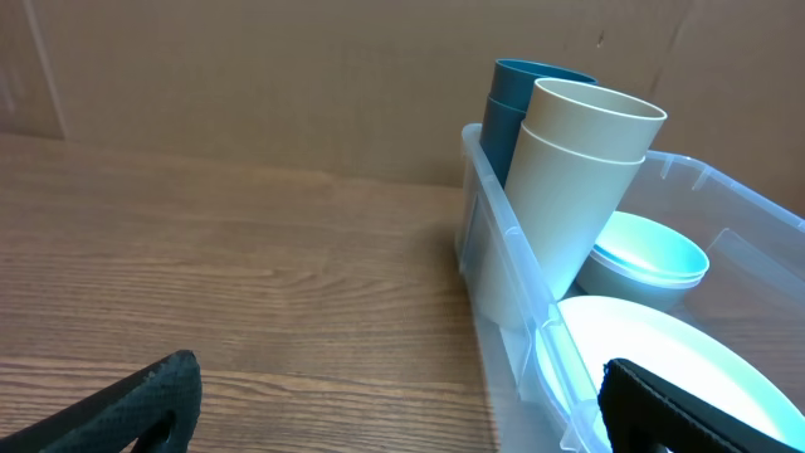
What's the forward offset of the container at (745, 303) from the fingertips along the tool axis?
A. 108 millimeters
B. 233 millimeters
B
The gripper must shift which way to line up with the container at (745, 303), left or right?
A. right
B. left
A
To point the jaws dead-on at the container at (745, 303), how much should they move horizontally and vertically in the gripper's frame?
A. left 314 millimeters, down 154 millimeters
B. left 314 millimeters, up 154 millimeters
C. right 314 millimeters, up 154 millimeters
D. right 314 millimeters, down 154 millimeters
D
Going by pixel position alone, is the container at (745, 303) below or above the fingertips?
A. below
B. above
B
